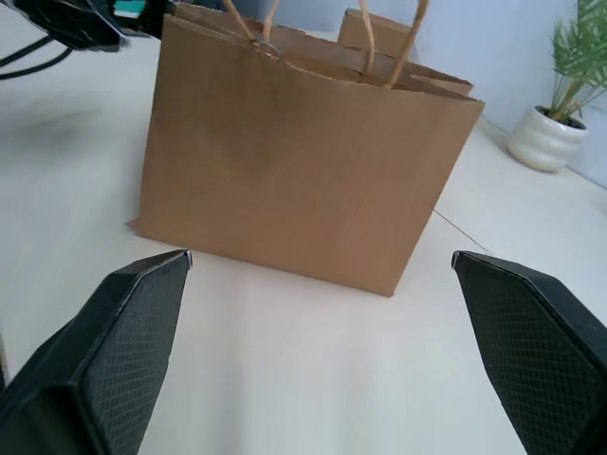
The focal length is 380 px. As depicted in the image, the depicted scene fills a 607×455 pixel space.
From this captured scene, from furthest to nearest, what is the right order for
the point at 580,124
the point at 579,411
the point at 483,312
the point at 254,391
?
the point at 580,124
the point at 254,391
the point at 483,312
the point at 579,411

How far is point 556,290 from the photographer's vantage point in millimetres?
69

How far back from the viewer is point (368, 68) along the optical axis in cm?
24.8

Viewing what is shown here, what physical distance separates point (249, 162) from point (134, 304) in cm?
18.2

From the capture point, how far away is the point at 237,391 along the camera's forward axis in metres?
0.21

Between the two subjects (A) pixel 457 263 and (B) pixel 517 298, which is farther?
(A) pixel 457 263

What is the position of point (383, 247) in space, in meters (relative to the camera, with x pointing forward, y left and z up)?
(0.266, -0.062, -0.017)

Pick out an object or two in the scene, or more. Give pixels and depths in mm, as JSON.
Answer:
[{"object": "bag", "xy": [303, 181], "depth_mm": 245}]

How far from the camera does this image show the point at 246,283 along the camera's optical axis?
27.0 centimetres

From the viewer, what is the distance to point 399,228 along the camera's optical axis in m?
0.26

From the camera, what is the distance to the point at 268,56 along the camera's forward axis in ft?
0.69

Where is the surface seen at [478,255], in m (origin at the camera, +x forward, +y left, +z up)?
(0.092, -0.045, -0.008)

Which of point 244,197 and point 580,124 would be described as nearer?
point 244,197

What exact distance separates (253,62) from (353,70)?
8.1cm

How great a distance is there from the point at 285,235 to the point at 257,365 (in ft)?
0.29

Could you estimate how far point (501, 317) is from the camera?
0.08 meters

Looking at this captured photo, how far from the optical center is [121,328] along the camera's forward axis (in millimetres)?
63

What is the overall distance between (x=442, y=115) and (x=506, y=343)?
0.572 feet
